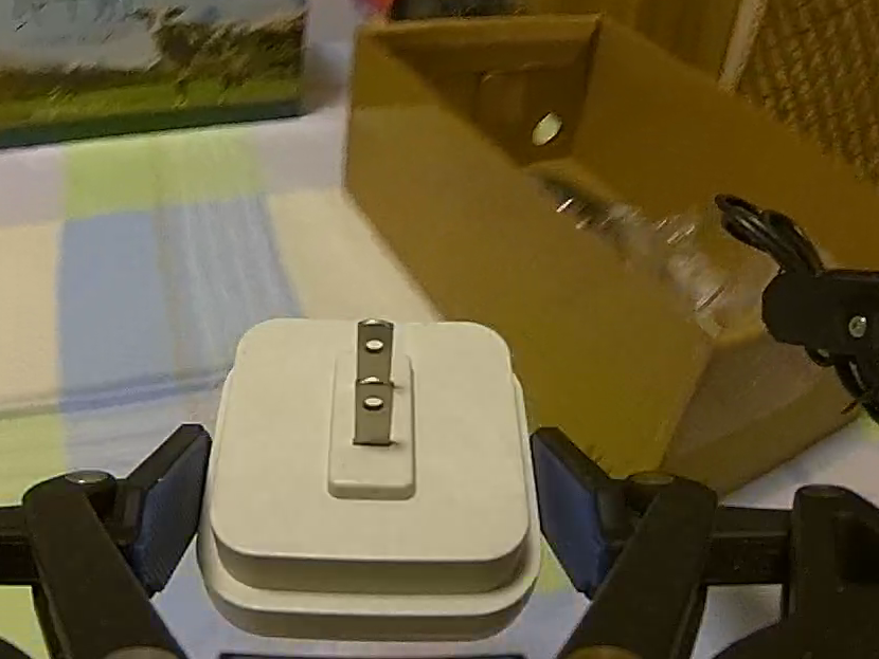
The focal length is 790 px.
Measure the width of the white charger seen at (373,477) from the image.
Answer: Around 5.5 centimetres
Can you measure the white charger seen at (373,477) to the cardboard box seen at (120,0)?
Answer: Around 52.0 centimetres
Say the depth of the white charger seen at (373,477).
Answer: Around 12.6 centimetres
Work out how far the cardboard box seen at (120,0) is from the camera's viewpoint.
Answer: Around 55.4 centimetres
